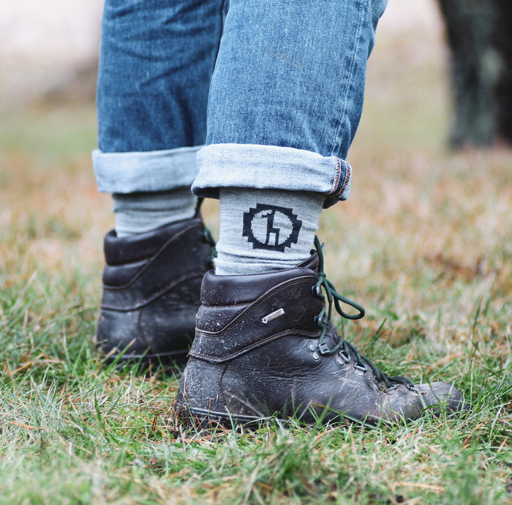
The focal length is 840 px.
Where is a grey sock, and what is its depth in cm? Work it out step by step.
Pixel: (265, 229)
Opposite edges: (216, 248), (322, 206)
Apparent size = √((322 − 216)² + (248 − 206)²) = 114 px
True size ≈ 11.6 cm
Distance = focal length × true size ÷ apparent size = 840 × 11.6 ÷ 114 = 85.5 cm
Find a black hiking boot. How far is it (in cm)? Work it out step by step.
Pixel: (289, 358)
Opposite edges: (197, 334), (462, 404)
Apparent size = √((462 − 197)² + (404 − 334)²) = 274 px
True size ≈ 28.6 cm
Distance = focal length × true size ÷ apparent size = 840 × 28.6 ÷ 274 = 87.7 cm
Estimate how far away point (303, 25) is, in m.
0.832
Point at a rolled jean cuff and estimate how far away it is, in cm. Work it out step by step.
Pixel: (271, 171)
Opposite edges: (198, 164), (350, 176)
Apparent size = √((350 − 198)² + (176 − 164)²) = 152 px
True size ≈ 15.0 cm
Distance = focal length × true size ÷ apparent size = 840 × 15.0 ÷ 152 = 82.9 cm
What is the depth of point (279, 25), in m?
0.831
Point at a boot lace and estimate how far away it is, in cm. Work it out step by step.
Pixel: (341, 342)
Opposite edges: (315, 236), (387, 387)
Apparent size = √((387 − 315)² + (387 − 236)²) = 167 px
True size ≈ 18.2 cm
Distance = focal length × true size ÷ apparent size = 840 × 18.2 ÷ 167 = 91.5 cm
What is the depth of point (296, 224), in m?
0.864
